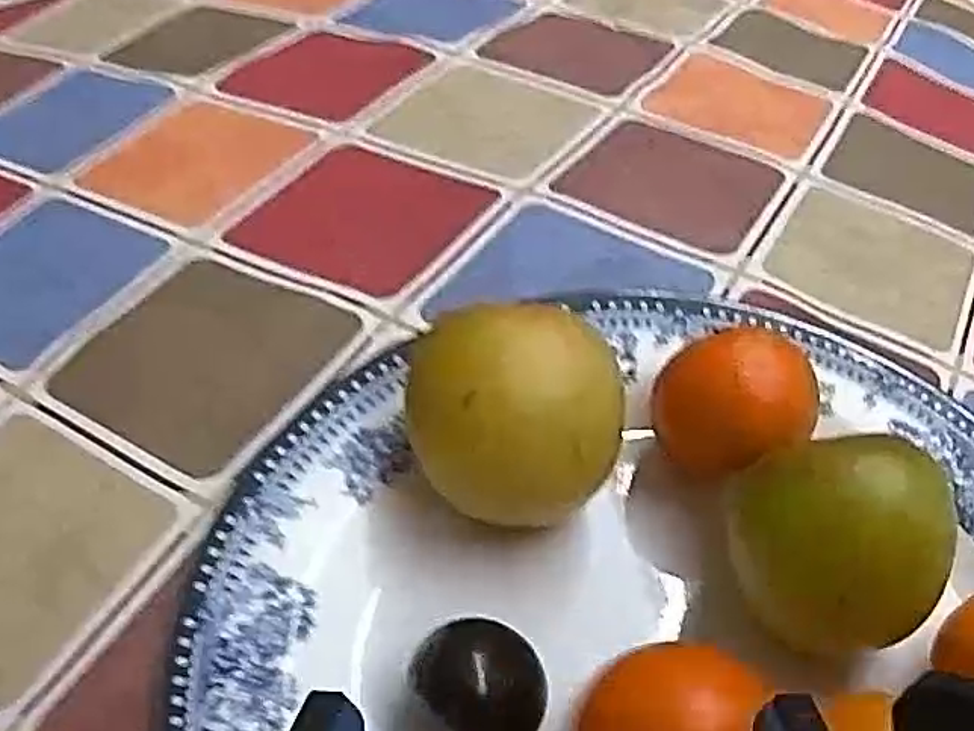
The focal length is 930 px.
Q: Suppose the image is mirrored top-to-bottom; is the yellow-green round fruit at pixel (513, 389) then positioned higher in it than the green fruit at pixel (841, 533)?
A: no
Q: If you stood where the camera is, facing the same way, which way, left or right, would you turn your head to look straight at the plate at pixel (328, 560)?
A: left
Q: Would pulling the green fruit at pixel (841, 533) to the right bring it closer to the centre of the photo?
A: no
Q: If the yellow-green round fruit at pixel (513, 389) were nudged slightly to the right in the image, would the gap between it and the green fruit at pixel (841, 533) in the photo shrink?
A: yes
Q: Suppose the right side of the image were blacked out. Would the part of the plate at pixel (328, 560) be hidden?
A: no
